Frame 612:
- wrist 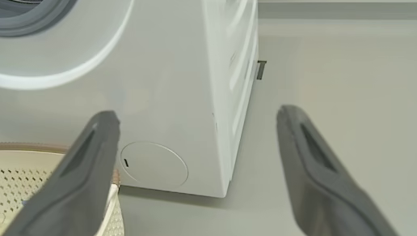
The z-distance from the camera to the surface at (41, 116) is 24.0 inches.
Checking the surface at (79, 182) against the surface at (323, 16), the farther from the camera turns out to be the surface at (323, 16).
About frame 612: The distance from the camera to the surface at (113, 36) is 19.3 inches.
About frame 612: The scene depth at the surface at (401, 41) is 39.2 inches.
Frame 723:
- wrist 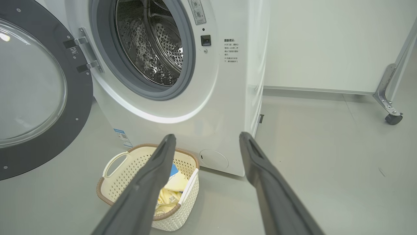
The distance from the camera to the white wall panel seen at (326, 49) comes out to 31.3 inches.
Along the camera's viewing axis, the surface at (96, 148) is 33.0 inches out.
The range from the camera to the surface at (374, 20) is 26.4 inches.
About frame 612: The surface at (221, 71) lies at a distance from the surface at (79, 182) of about 17.4 inches.
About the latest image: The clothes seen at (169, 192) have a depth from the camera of 18.5 inches.
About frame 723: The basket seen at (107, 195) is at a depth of 18.9 inches.
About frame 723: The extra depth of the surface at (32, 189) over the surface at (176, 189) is 7.7 inches.
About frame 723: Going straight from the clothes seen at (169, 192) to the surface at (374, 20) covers 42.9 inches.
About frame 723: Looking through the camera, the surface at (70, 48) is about 17.7 inches away.
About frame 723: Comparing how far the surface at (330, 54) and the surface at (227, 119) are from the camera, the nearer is the surface at (227, 119).
